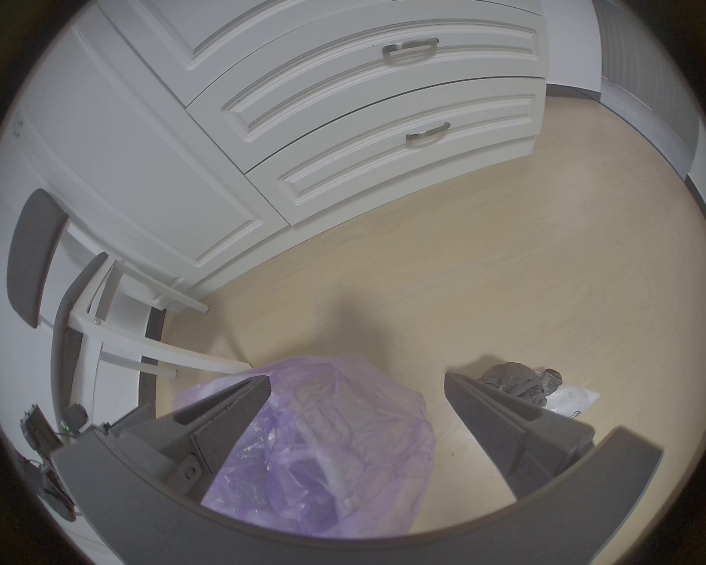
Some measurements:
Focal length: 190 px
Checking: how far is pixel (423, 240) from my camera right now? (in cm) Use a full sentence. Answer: Pixel (423, 240) lies at roughly 42.0 centimeters from the camera.
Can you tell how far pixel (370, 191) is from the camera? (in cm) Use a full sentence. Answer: Measured from the camera, pixel (370, 191) is 46.0 centimeters away.
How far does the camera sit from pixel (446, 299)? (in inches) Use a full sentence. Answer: From where the picture was taken, pixel (446, 299) is about 13.6 inches away.
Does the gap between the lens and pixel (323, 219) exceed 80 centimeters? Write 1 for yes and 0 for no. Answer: 0
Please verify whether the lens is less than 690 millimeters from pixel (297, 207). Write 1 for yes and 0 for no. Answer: 1
